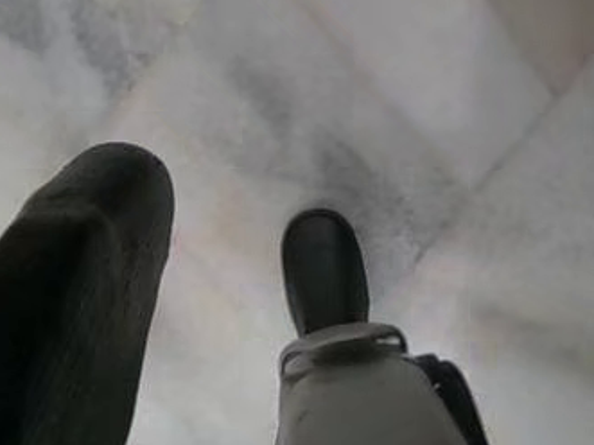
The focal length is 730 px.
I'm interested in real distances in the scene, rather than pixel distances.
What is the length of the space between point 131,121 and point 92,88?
0.139 feet

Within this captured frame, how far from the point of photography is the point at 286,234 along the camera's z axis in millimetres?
630

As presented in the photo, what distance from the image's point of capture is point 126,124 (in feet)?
2.052

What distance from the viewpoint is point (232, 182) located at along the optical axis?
629mm

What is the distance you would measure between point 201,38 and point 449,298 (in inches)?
12.08

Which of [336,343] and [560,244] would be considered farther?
[560,244]

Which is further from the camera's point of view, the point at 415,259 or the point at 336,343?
the point at 415,259

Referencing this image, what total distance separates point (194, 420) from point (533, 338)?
0.307m

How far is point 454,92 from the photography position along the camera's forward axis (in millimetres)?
597

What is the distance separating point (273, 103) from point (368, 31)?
10.0 centimetres

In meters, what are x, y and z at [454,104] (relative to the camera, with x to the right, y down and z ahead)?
(0.134, -0.098, 0.599)

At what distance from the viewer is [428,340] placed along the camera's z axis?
646mm

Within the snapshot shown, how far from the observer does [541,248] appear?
619mm

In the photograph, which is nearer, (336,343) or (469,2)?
(336,343)

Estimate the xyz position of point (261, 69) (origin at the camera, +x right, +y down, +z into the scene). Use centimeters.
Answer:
(-2.9, -12.8, 60.5)

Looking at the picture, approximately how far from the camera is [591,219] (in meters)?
0.610

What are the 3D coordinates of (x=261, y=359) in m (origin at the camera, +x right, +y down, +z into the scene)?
(-0.029, 0.119, 0.661)

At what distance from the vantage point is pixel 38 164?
0.639 m

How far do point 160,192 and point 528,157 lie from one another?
0.540 m

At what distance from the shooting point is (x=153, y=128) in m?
0.624

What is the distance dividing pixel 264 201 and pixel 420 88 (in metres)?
0.164
